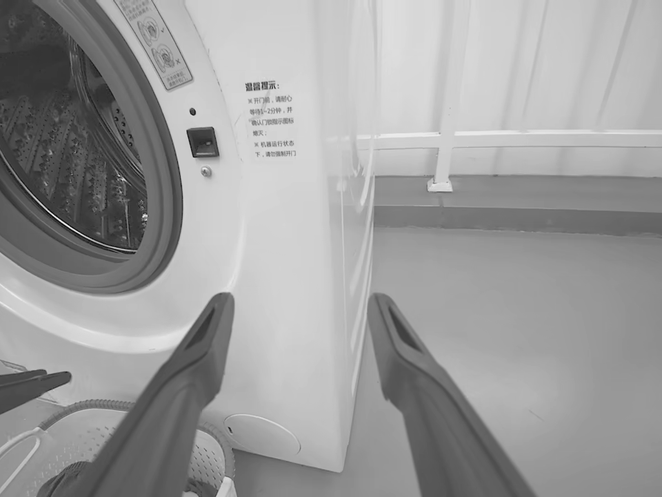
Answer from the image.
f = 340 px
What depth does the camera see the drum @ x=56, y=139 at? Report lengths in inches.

22.0 inches

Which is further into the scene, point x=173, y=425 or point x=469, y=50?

point x=469, y=50

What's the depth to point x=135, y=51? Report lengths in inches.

9.0 inches

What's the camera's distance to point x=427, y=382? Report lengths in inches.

2.9 inches

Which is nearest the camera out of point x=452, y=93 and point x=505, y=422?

point x=505, y=422

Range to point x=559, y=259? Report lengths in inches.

37.0 inches

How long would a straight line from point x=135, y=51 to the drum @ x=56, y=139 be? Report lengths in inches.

19.2 inches

